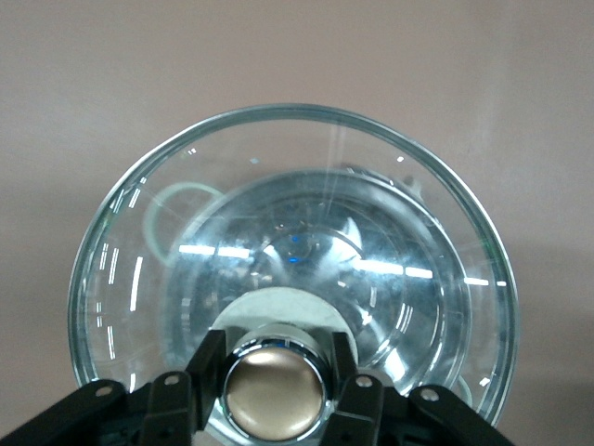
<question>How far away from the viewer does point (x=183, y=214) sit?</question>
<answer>Estimated at 20.5 centimetres.</answer>
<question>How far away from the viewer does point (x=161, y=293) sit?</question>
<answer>Estimated at 20.5 centimetres.</answer>
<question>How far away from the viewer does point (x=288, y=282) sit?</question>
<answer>Estimated at 21.4 centimetres.</answer>
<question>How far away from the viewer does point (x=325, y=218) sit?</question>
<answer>Estimated at 20.8 centimetres.</answer>
